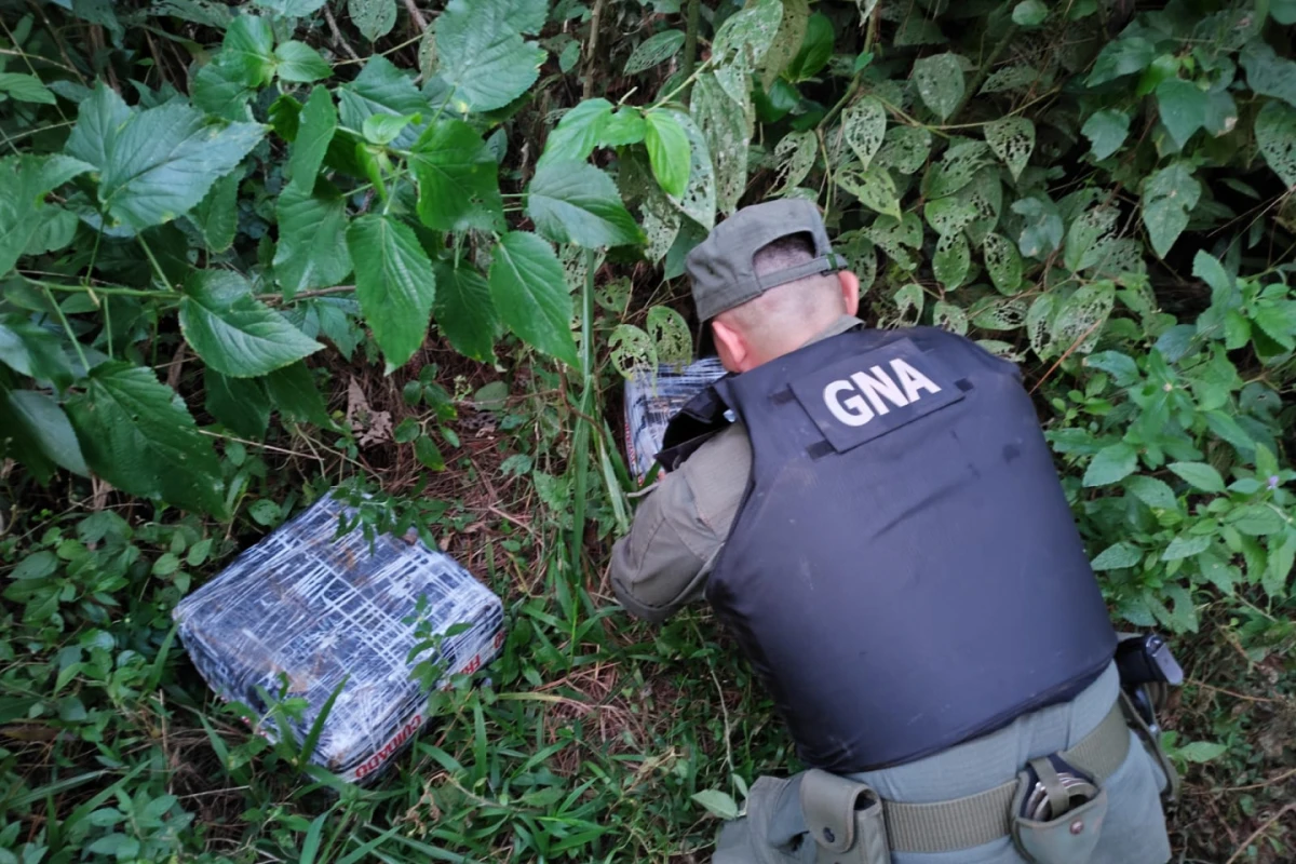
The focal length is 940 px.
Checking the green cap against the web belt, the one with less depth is the web belt.
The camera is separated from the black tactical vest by 1025 mm.
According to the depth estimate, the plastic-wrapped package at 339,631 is 1395 mm from the camera.
